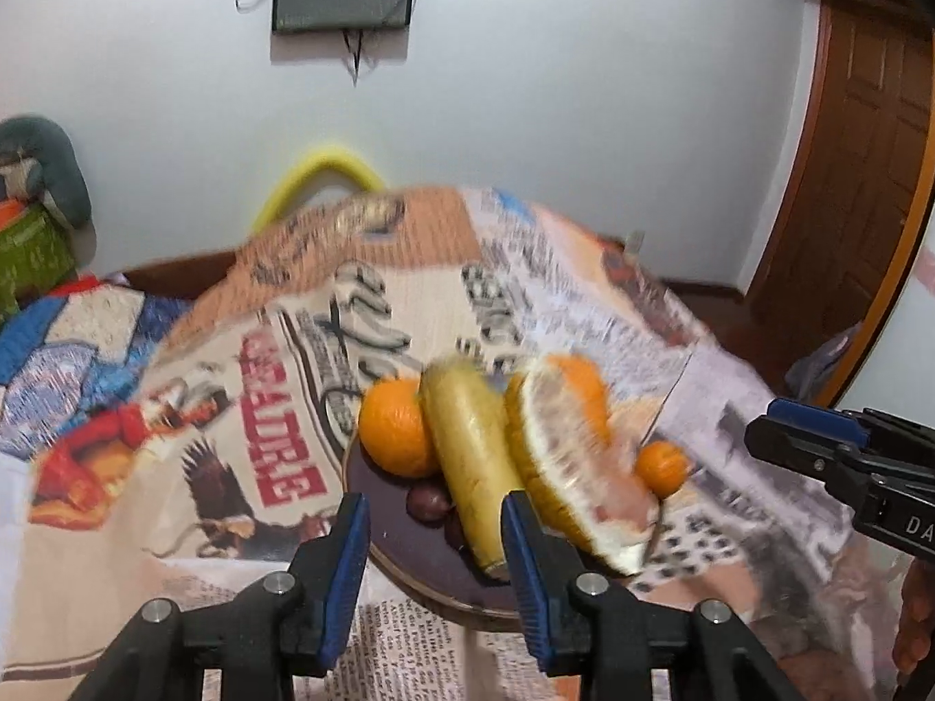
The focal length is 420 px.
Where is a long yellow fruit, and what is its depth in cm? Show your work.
Location: (472, 469)
Endpoints: (452, 358), (502, 578)
Size in pixels = sqrt((502 - 452)**2 + (578 - 358)**2) = 226 px
Physical size ~ 11.0 cm
Distance = focal length * physical size / size in pixels = 420 * 11.0 / 226 = 20.4 cm
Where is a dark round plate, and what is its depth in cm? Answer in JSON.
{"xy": [410, 559], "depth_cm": 19.4}
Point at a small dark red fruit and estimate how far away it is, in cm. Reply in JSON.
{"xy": [429, 502], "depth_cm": 22.5}
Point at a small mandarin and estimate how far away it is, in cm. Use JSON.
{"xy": [662, 467], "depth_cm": 21.7}
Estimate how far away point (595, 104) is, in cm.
116.5
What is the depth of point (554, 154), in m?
1.29
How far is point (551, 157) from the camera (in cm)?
130.2
